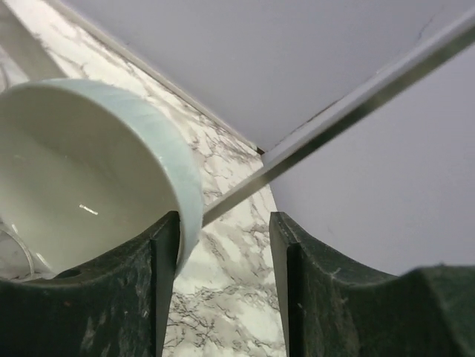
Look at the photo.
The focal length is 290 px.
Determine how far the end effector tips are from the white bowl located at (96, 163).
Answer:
My estimate: 8.2 cm.
